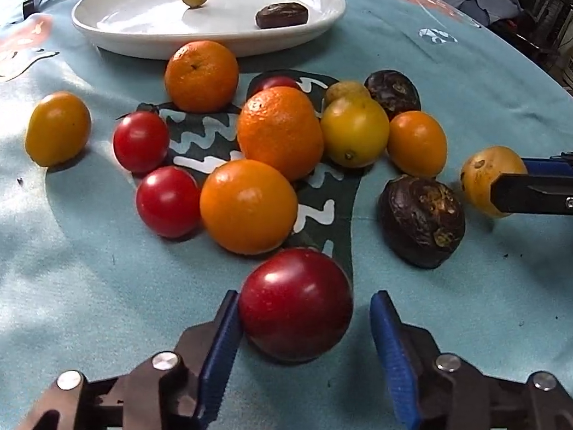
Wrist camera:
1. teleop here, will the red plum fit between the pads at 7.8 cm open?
yes
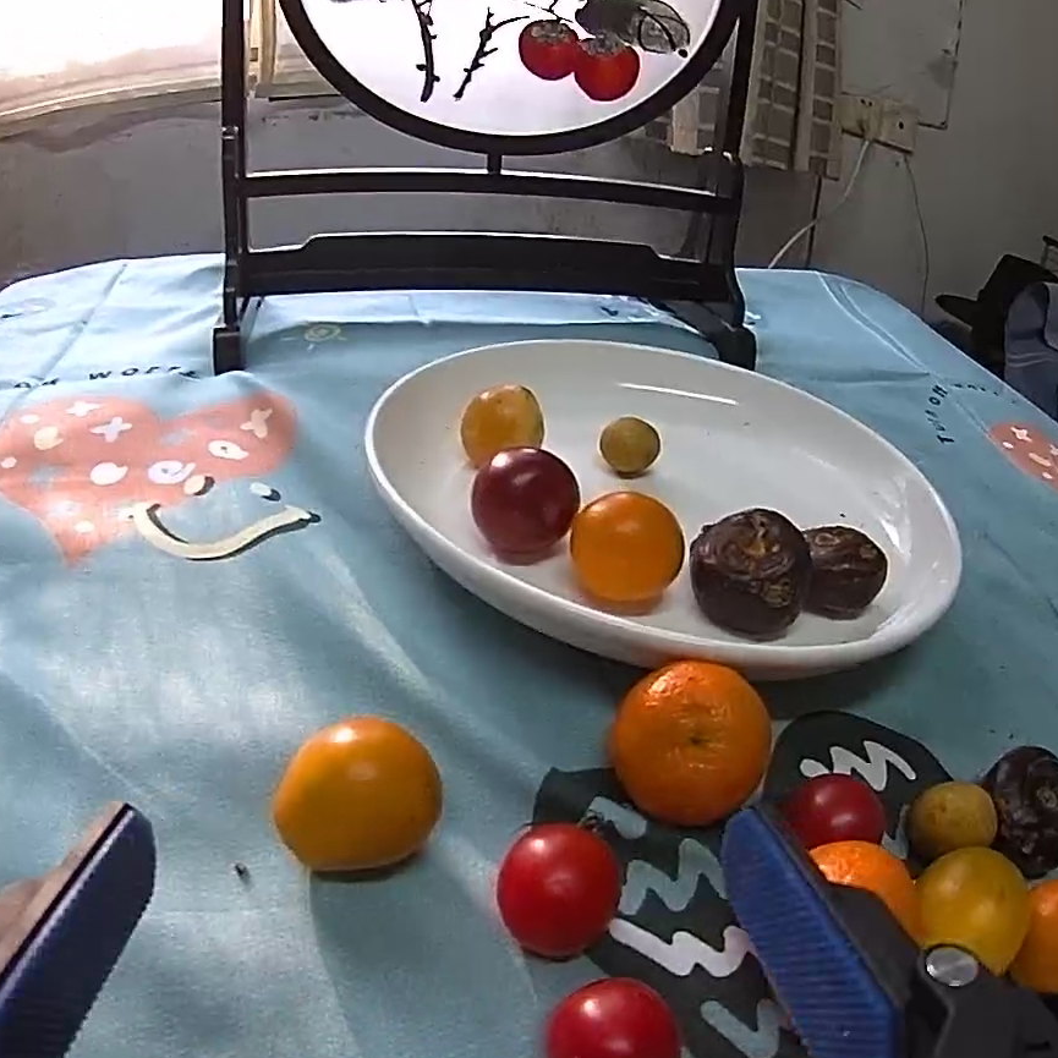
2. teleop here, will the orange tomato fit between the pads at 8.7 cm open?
yes
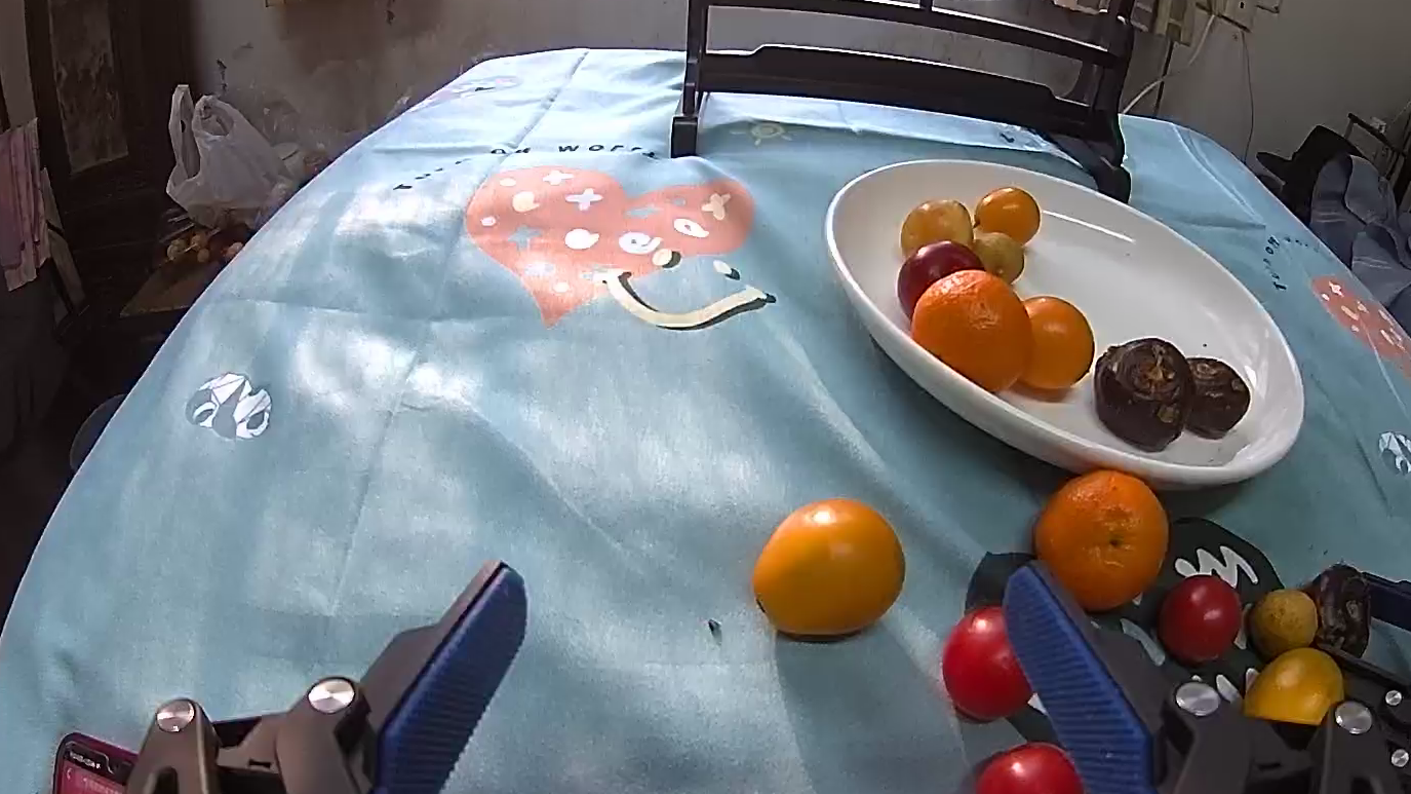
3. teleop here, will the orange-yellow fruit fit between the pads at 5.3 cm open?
yes
